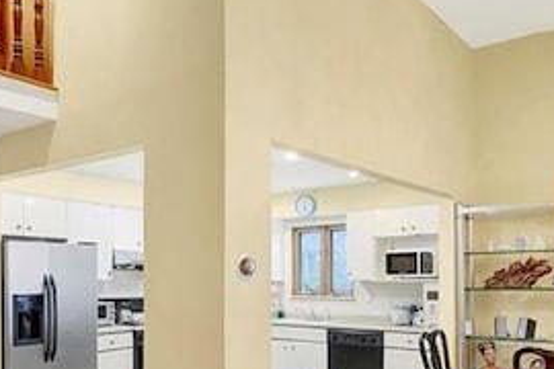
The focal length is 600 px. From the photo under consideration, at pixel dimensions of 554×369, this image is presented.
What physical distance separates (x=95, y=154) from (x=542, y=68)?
444cm

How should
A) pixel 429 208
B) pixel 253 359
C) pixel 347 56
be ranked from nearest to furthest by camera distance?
pixel 253 359, pixel 347 56, pixel 429 208

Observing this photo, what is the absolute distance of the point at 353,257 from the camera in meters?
6.85

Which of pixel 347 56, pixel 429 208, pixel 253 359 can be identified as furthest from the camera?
pixel 429 208

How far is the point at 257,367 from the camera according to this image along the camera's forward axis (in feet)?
9.95

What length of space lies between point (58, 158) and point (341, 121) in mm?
1826

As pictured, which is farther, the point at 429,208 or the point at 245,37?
the point at 429,208

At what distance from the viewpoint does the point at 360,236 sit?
683 centimetres

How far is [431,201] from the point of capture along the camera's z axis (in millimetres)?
6398

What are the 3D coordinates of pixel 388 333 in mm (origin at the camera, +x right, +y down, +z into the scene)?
(1122, 1540, 6067)

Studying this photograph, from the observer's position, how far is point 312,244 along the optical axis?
7720 millimetres

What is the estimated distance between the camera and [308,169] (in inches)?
251

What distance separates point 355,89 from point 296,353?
3.56 m

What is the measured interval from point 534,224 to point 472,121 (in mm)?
1175

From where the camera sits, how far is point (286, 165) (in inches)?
244

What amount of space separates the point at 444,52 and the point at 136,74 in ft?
10.9

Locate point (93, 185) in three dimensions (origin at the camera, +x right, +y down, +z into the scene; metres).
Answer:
(-1.93, 0.03, 6.10)

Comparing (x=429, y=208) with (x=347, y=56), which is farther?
(x=429, y=208)

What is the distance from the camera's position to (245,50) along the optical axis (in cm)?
315

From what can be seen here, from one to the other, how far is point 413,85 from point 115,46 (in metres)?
2.54

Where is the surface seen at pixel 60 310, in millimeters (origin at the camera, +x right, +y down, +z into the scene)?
(-1855, 1076, 4818)

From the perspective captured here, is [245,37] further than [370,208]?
No

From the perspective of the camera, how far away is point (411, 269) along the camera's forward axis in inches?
258
